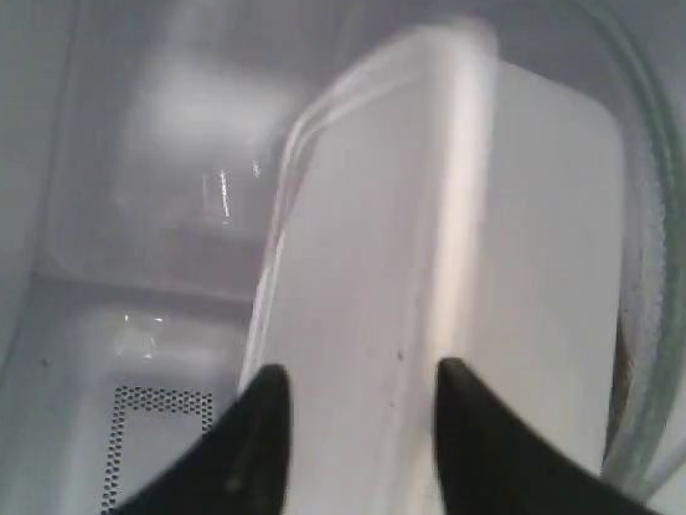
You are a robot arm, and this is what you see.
The spot at [630, 247] has a depth from the camera of 18.6cm.
Of the spot at [458, 401] and the spot at [109, 228], the more remote from the camera is the spot at [109, 228].
The distance from the camera to the spot at [195, 407] is 36.0cm.
Looking through the camera, the spot at [200, 134] is about 35.4cm away.
